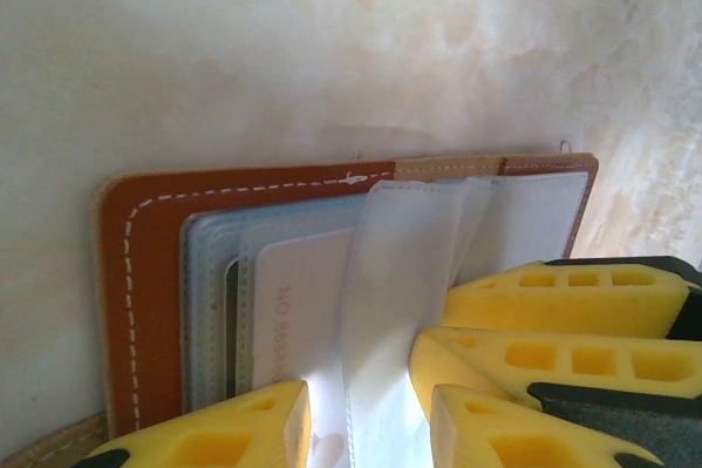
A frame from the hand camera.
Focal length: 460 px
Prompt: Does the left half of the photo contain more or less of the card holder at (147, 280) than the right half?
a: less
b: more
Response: b

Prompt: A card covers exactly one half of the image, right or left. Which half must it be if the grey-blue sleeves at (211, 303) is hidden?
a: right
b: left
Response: b

